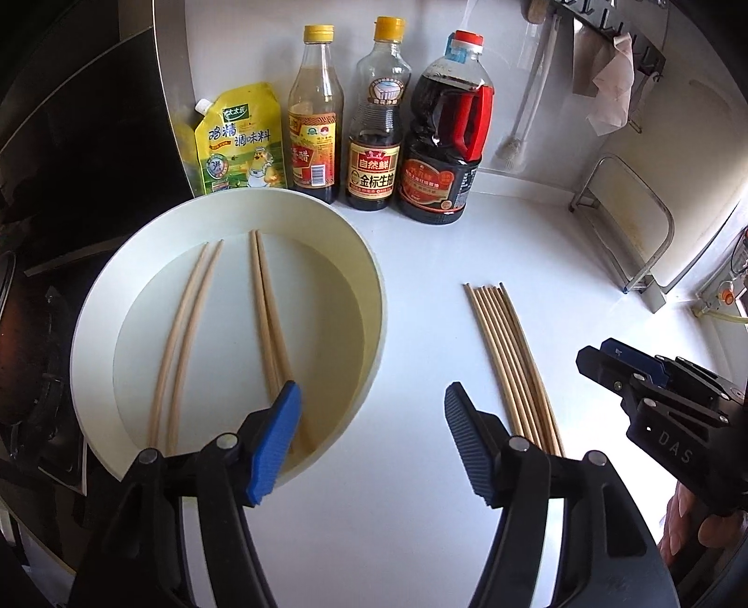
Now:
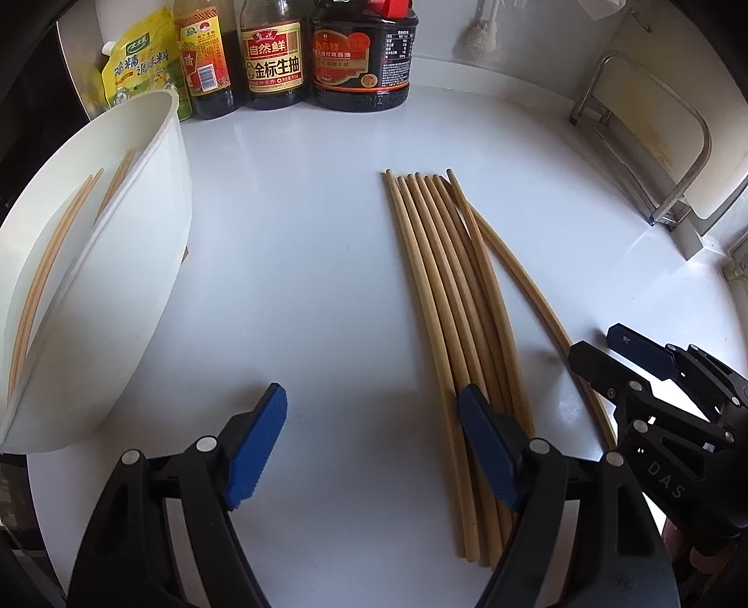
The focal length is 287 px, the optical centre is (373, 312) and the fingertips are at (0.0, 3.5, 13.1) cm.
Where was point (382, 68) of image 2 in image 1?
[456, 196]
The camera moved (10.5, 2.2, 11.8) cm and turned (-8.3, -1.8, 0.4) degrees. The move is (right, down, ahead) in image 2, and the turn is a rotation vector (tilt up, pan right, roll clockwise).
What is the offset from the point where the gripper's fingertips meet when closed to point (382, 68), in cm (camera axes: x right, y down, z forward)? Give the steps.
In image 1: (456, 196)
Lens distortion: too large to triangulate
Estimated depth ≈ 18.5 cm
Right of the camera ≈ 0.8 cm
Down from the camera ≈ -21.6 cm
Offset = (right, down, depth) − fingertips = (0.8, -21.6, 18.5) − (0.0, 3.5, 13.1) = (0.8, -25.1, 5.4) cm
Would the fingertips close on that exact spot? no
